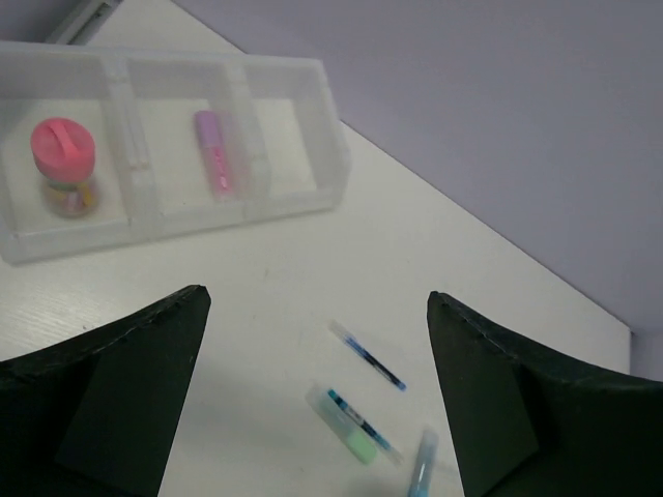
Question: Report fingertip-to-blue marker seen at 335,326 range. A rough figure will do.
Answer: 384 millimetres in a straight line.

